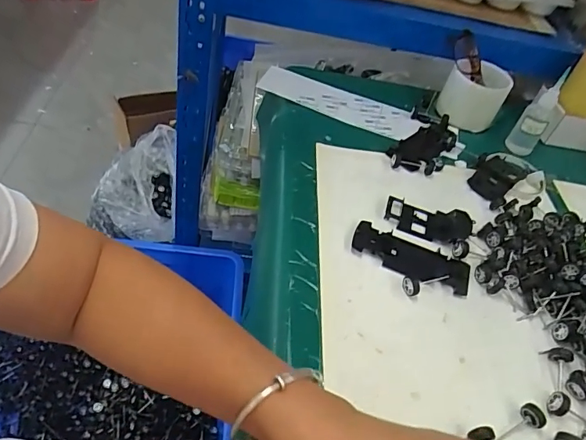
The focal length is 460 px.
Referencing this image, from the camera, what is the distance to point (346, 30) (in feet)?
2.316

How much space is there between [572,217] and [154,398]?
2.581 ft

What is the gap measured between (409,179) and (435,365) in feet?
0.821

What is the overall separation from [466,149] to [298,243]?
1.059 feet

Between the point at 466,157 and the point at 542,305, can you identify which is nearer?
the point at 542,305

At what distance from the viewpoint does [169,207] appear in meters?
1.213

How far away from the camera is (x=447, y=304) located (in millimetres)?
460

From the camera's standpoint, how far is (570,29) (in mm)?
759

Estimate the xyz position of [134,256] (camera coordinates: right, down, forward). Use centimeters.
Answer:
(-11.1, 2.6, 32.5)

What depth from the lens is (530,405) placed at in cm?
38.4

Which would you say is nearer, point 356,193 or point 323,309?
point 323,309

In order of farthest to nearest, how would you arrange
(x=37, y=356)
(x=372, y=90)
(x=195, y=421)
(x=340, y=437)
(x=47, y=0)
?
(x=47, y=0), (x=37, y=356), (x=195, y=421), (x=372, y=90), (x=340, y=437)

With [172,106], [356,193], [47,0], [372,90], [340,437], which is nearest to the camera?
[340,437]

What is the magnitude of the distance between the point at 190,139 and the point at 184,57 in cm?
15.9

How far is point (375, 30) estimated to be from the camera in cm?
70.6

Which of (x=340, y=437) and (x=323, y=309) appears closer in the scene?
(x=340, y=437)

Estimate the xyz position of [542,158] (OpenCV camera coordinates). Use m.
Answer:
(0.370, -0.091, 0.689)

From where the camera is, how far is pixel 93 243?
1.049 feet

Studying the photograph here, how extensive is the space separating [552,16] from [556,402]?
65.6 centimetres

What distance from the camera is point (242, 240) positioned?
106.6cm

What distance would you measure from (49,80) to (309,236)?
1.795m

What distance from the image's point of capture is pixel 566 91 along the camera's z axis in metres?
0.668

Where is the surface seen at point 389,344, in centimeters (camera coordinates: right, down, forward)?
(8.6, 11.2, 41.6)
